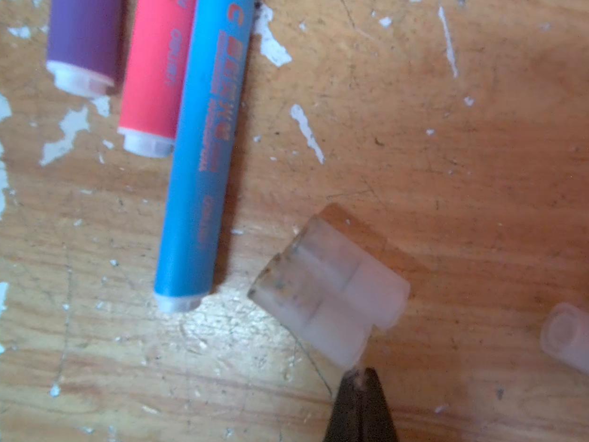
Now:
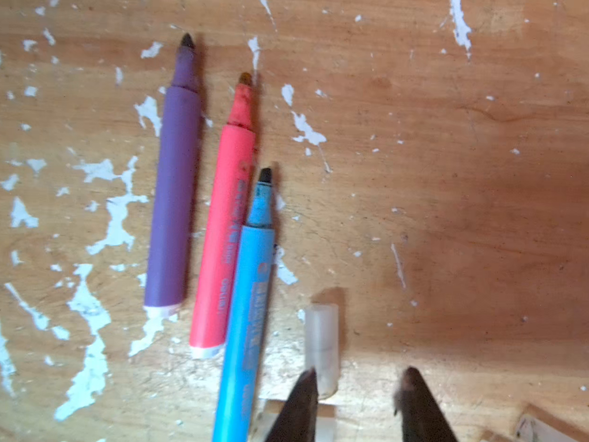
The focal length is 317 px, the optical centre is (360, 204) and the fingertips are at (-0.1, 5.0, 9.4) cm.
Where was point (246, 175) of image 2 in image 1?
out of view
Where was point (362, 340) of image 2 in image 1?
[387, 153]
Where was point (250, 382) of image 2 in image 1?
[217, 198]
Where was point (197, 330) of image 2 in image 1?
[132, 107]
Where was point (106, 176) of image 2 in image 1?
out of view
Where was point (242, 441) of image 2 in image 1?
[203, 283]
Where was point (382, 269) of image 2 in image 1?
[422, 47]
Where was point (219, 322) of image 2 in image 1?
[168, 97]
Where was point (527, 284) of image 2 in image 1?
out of view
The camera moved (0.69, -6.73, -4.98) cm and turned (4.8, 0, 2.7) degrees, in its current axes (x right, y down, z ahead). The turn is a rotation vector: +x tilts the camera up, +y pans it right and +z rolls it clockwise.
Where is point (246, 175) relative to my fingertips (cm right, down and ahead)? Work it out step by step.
In image 1: out of view, so can't triangulate
Estimated depth ≈ 14.9 cm
Right of the camera = (x - centre x) · depth / focal length = (246 - 360) · 14.9 / 317 = -5.4 cm
Down from the camera = (y - centre y) · depth / focal length = (175 - 204) · 14.9 / 317 = -1.4 cm
Offset = (right, down, depth) - fingertips = (-5.4, -1.4, 14.9) - (-0.1, 5.0, 9.4) = (-5.3, -6.4, 5.5) cm
Between the fingers? no
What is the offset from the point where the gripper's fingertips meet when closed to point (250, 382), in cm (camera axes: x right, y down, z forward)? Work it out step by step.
In image 1: (217, 198)
Lens distortion: small, but non-square pixels can throw off triangulation
Estimated depth ≈ 14.2 cm
Right of the camera ≈ -4.9 cm
Down from the camera ≈ 7.5 cm
Offset = (right, down, depth) - fingertips = (-4.9, 7.5, 14.2) - (-0.1, 5.0, 9.4) = (-4.8, 2.5, 4.8) cm
Between the fingers? no
